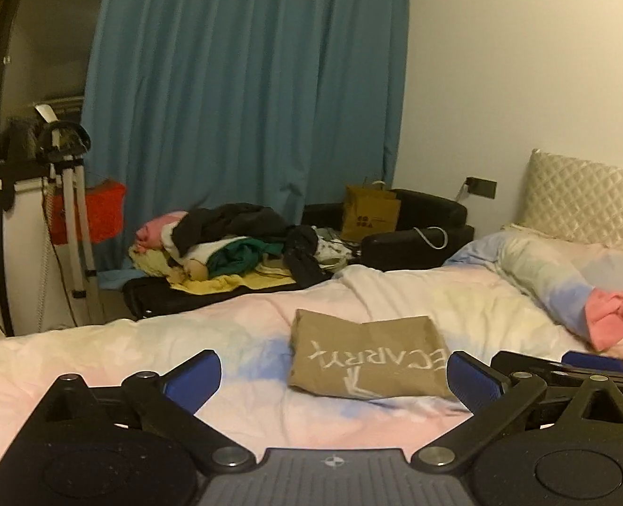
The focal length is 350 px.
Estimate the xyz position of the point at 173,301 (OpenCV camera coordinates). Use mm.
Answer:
(-482, 164, 1147)

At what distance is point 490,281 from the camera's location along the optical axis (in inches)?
39.22

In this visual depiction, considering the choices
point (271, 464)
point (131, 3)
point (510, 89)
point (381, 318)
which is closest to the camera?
point (271, 464)

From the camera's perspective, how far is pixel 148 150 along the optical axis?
141.4cm

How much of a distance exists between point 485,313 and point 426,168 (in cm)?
134.9

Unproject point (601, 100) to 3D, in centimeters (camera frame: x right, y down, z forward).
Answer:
(119.1, -66.2, 97.6)

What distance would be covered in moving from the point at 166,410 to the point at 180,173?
1.62 m

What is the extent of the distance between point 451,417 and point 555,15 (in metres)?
1.75

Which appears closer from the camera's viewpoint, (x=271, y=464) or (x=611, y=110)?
(x=271, y=464)

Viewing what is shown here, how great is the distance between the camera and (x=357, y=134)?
197.8cm

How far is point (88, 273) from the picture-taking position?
112.9cm

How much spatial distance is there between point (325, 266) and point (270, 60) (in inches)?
41.58

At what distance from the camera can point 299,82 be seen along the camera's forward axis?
5.474 feet

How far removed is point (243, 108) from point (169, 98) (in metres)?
0.37

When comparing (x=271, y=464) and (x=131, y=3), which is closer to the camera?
(x=271, y=464)

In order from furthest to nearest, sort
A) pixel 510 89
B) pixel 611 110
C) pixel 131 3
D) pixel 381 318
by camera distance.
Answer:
pixel 510 89 > pixel 131 3 > pixel 611 110 > pixel 381 318

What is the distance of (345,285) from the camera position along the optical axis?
0.89 meters

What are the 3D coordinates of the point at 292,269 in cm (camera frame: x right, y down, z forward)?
(-7.6, 6.4, 139.5)

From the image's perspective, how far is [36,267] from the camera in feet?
4.24

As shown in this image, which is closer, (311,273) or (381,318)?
(381,318)

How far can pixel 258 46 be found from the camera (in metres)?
1.53

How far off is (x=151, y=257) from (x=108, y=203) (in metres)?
0.31

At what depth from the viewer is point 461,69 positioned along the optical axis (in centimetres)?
159.4
